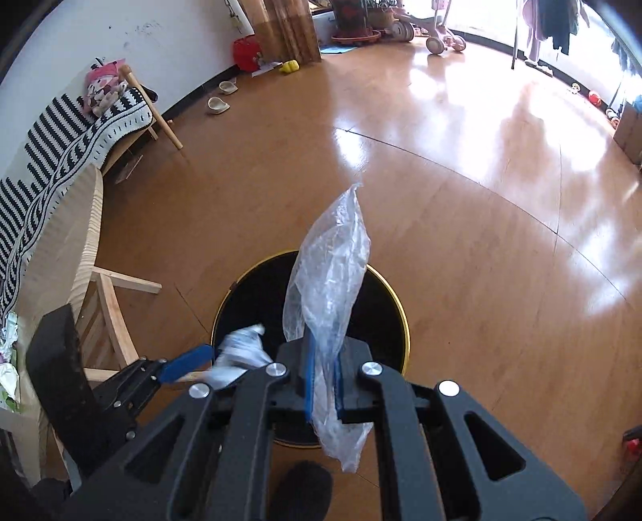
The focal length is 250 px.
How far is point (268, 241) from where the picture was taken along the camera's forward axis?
0.659m

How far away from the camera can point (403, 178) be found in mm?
661

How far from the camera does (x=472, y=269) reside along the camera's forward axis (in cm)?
50.1

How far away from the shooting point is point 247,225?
706 millimetres

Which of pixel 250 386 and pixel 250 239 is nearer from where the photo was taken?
pixel 250 386

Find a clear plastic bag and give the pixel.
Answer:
(333,264)

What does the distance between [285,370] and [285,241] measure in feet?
1.924

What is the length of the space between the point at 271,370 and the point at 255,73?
2146 mm

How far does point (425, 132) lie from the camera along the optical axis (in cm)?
74.1

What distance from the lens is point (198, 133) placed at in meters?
1.137

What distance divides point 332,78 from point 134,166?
56.11 inches

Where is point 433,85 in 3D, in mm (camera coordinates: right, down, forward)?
(567, -900, 909)

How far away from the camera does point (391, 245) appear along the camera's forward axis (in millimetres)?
574

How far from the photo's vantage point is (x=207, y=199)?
0.814 metres

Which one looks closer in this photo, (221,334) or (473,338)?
(221,334)

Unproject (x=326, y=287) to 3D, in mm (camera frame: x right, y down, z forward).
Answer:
(2, 11, 107)

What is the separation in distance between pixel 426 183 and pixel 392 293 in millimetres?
507

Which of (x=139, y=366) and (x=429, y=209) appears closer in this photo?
(x=139, y=366)
